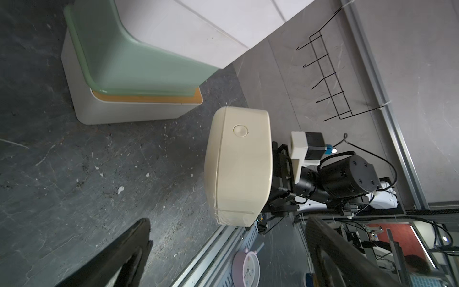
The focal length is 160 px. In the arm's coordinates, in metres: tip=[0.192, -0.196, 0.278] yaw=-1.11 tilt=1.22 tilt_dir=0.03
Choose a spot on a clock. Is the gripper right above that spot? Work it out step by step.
Clock: at (246, 263)
Spot straight below the gripper: (98, 238)
Error right in the image ≈ 0.365 m
Error up in the image ≈ -0.050 m
Image right, in the arm's axes = (cos(yaw), sin(yaw)) = (cos(-1.11), sin(-1.11)) = (0.445, -0.896)
Image up, in the arm's axes = (-sin(yaw), cos(yaw)) = (0.896, 0.445)
Move = error right * image right + error up * image up = 0.365 * (0.445, -0.896) + (-0.050) * (0.896, 0.445) = (0.118, -0.349) m
Goal = tip + move = (0.192, -0.196) + (0.118, -0.349) = (0.310, -0.545) m
Distance to move = sqrt(0.118^2 + (-0.349)^2) = 0.368 m
Lined up (within 0.02 m)? 0.368 >= 0.02, so no
